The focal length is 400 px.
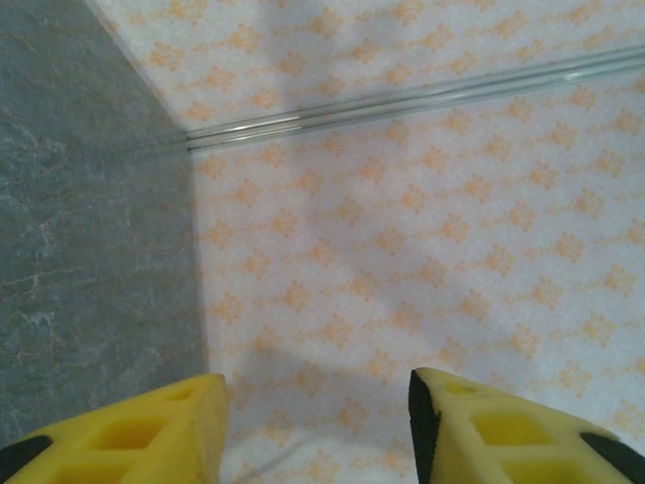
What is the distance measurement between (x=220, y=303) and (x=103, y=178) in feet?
1.13

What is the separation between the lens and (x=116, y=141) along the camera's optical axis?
471 mm

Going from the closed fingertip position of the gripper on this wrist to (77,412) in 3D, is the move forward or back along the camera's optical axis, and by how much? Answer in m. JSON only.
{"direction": "forward", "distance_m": 0.230}

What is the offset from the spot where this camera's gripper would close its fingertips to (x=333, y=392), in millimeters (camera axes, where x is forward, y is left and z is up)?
(567, -25, -215)

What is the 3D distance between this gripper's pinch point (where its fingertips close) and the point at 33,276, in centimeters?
30.2

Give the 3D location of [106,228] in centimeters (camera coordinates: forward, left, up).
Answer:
(41.5, 22.3, 1.5)

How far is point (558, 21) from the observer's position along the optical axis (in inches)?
26.20

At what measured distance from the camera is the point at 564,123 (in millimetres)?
763

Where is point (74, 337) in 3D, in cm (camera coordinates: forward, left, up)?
(33.5, 20.8, -8.0)

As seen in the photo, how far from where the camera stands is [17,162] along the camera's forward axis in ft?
1.01

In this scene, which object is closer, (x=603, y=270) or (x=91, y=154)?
(x=91, y=154)

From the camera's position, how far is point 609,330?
2.149ft

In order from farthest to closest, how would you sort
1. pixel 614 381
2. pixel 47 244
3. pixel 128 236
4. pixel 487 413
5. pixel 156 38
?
pixel 614 381
pixel 156 38
pixel 128 236
pixel 47 244
pixel 487 413

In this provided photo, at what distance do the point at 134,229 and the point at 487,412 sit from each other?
48.3 cm

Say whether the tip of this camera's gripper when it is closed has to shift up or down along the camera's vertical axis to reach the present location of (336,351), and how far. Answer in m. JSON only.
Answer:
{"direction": "down", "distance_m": 0.151}

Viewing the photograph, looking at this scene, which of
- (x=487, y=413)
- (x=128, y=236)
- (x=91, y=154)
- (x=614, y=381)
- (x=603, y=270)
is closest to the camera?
(x=487, y=413)

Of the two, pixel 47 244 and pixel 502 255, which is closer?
pixel 47 244

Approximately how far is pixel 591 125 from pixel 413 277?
0.46 m

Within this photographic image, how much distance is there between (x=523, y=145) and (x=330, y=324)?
50.3 centimetres

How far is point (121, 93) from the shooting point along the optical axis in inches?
19.92

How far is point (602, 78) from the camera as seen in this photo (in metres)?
0.78

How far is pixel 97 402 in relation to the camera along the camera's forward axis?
35.1 centimetres

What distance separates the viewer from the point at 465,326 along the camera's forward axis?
0.68 meters

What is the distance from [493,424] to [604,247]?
2.566 ft

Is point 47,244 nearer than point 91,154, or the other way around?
point 47,244

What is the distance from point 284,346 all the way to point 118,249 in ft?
1.14

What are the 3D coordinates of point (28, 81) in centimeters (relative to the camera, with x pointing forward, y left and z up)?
(33.5, 24.6, 13.8)
